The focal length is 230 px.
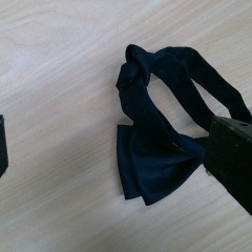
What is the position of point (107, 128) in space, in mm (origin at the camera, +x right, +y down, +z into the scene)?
(-13, 2, 157)

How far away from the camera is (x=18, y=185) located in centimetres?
14.0

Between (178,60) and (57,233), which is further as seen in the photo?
(178,60)

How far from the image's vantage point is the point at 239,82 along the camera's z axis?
18.2 cm

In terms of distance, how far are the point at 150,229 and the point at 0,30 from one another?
0.170 meters

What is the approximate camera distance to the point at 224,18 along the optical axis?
0.603 feet

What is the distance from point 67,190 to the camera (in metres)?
0.147

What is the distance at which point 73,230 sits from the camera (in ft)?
0.478

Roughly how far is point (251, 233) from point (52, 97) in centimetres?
16.8

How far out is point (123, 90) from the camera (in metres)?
0.146

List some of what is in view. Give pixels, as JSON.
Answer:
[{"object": "bow tie", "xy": [162, 152]}]

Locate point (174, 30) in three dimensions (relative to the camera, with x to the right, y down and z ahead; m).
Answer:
(0.035, -0.070, 0.174)

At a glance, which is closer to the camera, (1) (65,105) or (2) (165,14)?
(1) (65,105)

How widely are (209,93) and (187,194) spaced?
0.075m

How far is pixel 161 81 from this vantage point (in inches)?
6.62

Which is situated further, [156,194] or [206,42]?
[206,42]

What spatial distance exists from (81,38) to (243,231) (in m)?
0.176

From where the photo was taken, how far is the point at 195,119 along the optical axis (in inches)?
6.66
